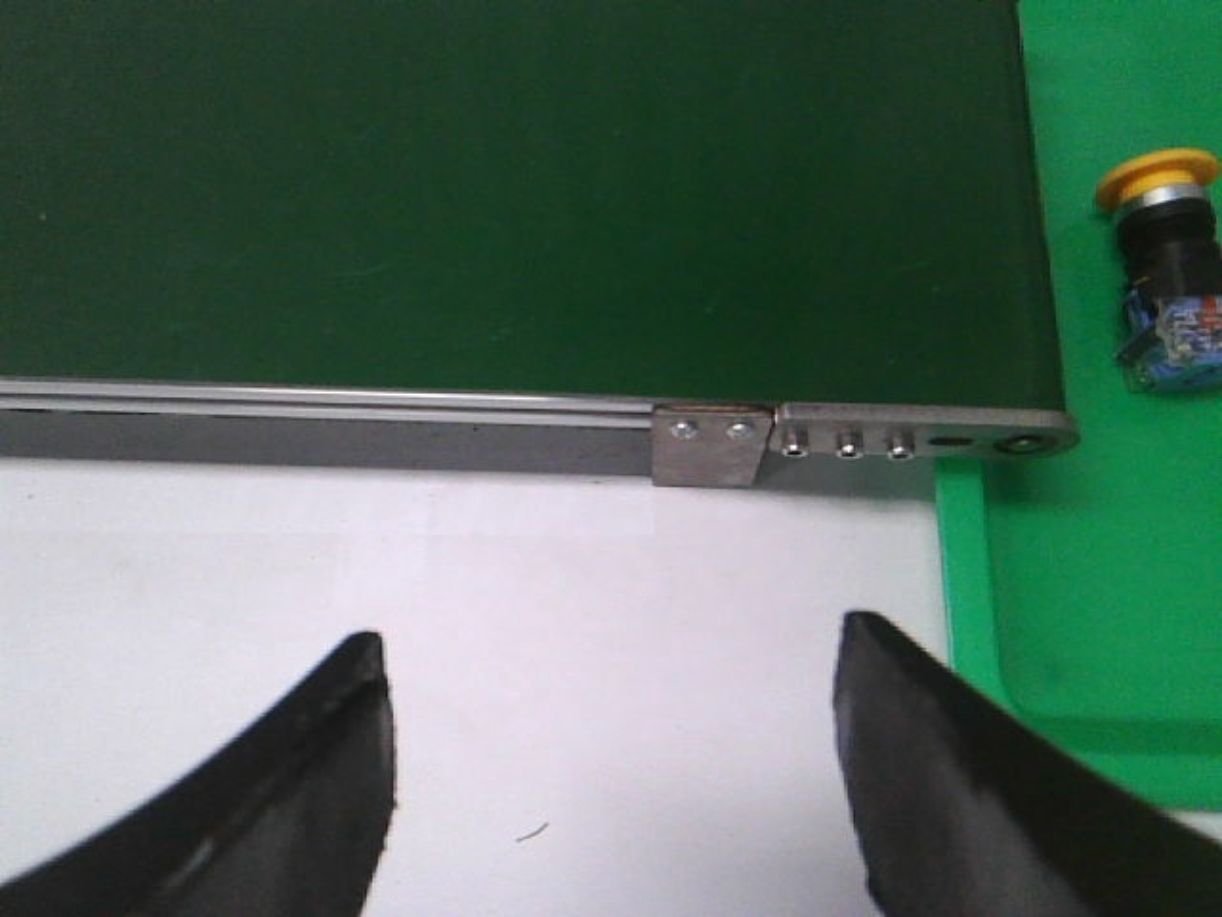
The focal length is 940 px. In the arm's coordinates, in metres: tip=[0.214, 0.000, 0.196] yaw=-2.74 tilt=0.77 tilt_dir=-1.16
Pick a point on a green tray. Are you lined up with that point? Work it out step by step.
Green tray: pixel (1083, 572)
Where the gripper would land if it went straight down: (637, 785)
Offset right in the image: about 0.145 m
Offset up in the image: about 0.062 m
Image right, in the arm's axes = (cos(yaw), sin(yaw)) = (cos(-2.74), sin(-2.74)) = (-0.920, -0.391)
Image up, in the arm's axes = (-sin(yaw), cos(yaw)) = (0.391, -0.920)
Move = offset right * image right + offset up * image up = 0.145 * (-0.920, -0.391) + 0.062 * (0.391, -0.920) = (-0.109, -0.114) m
New position = tip + move = (0.214, 0.000) + (-0.109, -0.114) = (0.105, -0.114) m
Length of the move = sqrt((-0.109)^2 + (-0.114)^2) = 0.158 m
Lined up (within 0.02 m)? 0.158 >= 0.02, so no
